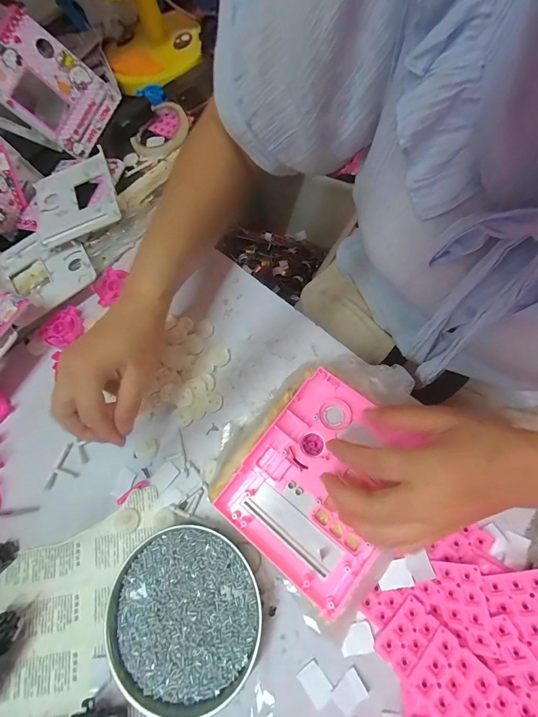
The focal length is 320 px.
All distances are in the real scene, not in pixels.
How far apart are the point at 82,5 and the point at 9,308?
579 mm

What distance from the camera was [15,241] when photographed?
1.562ft

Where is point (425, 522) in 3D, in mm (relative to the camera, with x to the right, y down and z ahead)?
(105, 110, 215)

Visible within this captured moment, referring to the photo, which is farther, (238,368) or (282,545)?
(238,368)

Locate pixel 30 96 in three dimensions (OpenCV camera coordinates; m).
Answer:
(-0.344, -0.378, 0.463)

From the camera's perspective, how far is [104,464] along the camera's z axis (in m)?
0.353

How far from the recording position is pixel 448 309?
0.872 ft

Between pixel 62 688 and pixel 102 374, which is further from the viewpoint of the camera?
pixel 62 688

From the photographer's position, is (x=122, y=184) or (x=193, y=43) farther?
(x=193, y=43)

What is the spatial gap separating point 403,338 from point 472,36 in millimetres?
243

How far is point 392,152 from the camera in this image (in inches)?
9.09

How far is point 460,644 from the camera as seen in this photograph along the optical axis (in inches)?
9.77

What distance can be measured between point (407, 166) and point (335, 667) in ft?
1.320

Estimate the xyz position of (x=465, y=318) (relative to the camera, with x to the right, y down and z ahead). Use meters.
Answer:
(0.166, -0.034, 0.271)

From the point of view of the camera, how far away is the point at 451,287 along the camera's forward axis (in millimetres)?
254

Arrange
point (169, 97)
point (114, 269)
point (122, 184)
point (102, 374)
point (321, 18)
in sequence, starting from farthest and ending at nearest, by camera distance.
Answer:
point (169, 97) → point (122, 184) → point (114, 269) → point (102, 374) → point (321, 18)

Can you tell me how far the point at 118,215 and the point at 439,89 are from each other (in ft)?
1.244

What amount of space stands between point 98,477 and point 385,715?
33.4 cm

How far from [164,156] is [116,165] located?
7.0 cm

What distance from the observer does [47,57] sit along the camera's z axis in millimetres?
440

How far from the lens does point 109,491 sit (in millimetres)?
343

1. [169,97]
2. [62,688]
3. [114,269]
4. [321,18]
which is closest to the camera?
[321,18]

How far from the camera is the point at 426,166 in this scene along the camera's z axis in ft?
0.722
